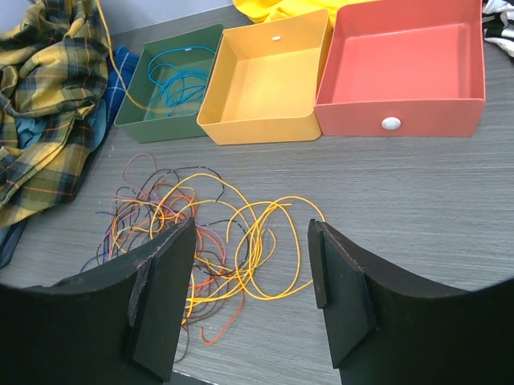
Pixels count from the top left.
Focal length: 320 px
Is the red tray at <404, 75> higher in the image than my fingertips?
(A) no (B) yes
B

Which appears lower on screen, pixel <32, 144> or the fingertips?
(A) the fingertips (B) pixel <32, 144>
A

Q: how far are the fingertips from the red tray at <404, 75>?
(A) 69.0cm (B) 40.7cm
B

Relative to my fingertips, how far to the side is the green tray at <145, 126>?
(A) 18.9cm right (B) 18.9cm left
B

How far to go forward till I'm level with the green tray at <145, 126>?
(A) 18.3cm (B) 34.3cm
B

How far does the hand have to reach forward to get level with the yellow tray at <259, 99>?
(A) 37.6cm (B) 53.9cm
A

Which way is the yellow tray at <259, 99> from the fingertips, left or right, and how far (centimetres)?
0.4cm right.

